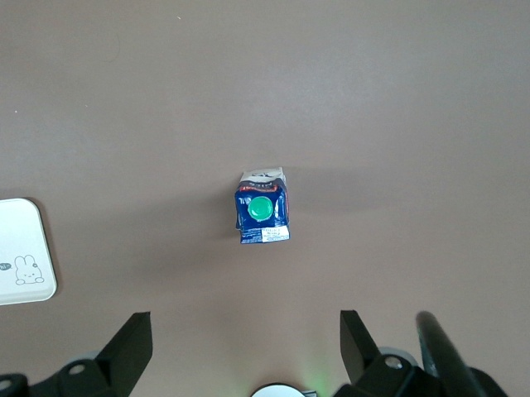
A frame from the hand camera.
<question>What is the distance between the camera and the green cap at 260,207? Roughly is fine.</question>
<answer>Estimated at 43 cm.</answer>
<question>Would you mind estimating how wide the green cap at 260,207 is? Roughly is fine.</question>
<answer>roughly 3 cm</answer>
